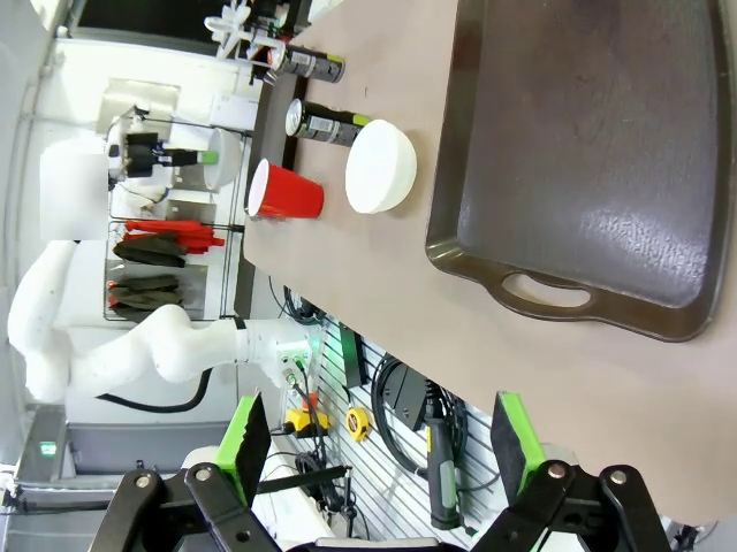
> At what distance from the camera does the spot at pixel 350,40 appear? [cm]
64.9 centimetres
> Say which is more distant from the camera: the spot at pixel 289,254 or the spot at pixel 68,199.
The spot at pixel 289,254
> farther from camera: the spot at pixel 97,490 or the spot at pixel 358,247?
The spot at pixel 97,490
